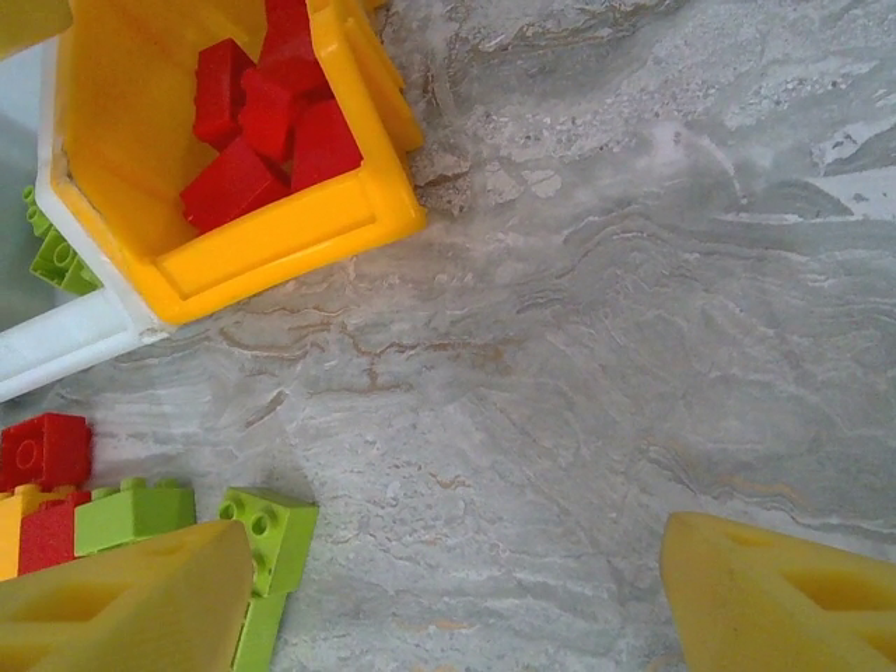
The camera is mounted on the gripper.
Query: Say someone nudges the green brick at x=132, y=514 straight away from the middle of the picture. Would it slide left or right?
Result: left
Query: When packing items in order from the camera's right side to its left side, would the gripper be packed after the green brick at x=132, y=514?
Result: no
